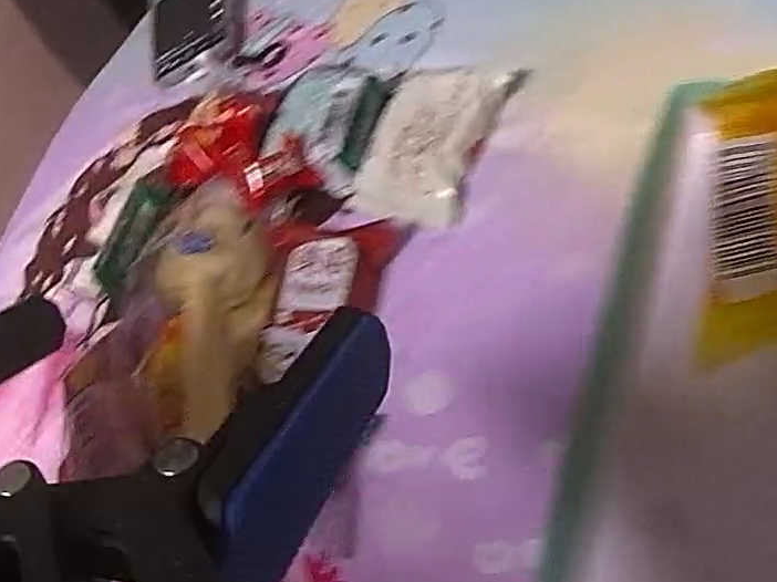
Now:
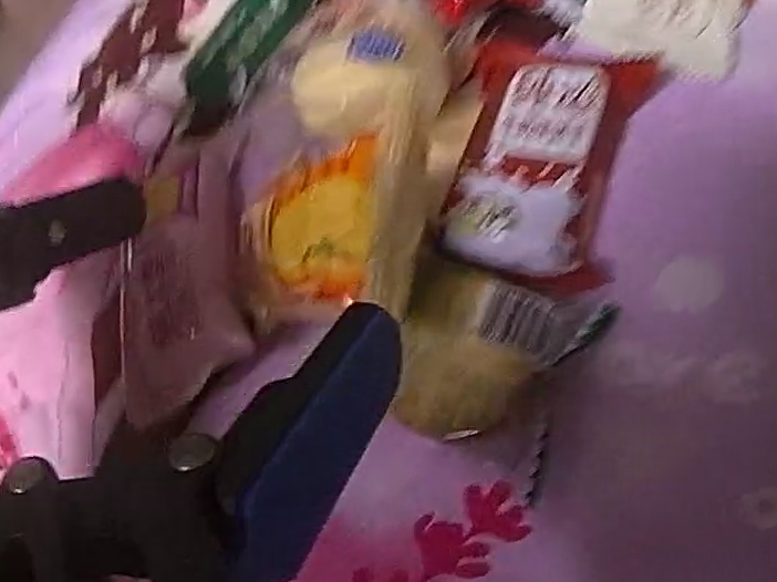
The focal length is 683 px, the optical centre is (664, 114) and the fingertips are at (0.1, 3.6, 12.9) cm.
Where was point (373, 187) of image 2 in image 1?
[185, 354]
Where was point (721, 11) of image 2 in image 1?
[444, 168]
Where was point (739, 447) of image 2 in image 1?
[473, 512]
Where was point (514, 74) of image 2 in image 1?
[294, 249]
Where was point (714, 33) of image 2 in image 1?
[441, 188]
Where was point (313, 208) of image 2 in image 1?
[162, 366]
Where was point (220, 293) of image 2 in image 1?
[130, 433]
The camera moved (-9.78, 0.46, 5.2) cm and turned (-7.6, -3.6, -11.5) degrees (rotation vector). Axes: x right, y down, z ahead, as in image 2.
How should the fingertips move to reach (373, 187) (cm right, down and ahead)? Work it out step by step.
Match in image 1: (185, 354)
Lens distortion: too large to triangulate
Depth by eye ≈ 15.7 cm
Right of the camera ≈ -7.2 cm
Down from the camera ≈ 1.8 cm
From the fingertips = (right, down, depth) − fingertips = (-7.2, 1.8, 15.7) − (0.1, 3.6, 12.9) = (-7.3, -1.8, 2.8) cm
If I closed now, would that point be between the fingertips? no
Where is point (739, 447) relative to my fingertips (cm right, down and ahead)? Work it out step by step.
Match in image 1: (473, 512)
Lens distortion: too large to triangulate
Depth by eye ≈ 17.1 cm
Right of the camera ≈ 2.1 cm
Down from the camera ≈ 9.2 cm
From the fingertips = (right, down, depth) − fingertips = (2.1, 9.2, 17.1) − (0.1, 3.6, 12.9) = (2.0, 5.6, 4.2) cm
If I closed now, would that point be between the fingertips? no
